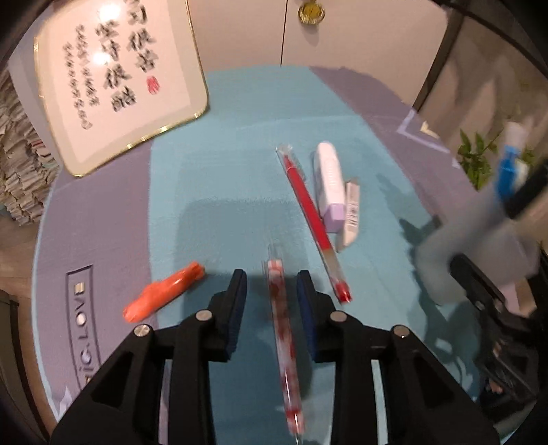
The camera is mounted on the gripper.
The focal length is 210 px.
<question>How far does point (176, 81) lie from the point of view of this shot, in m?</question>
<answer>0.172</answer>
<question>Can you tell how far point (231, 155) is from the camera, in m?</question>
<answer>0.184</answer>
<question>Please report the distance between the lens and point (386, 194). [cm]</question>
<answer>17.8</answer>
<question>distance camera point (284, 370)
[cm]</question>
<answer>10.7</answer>
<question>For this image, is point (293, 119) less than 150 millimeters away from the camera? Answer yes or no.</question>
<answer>No.</answer>
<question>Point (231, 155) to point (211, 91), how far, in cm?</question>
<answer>14.5</answer>
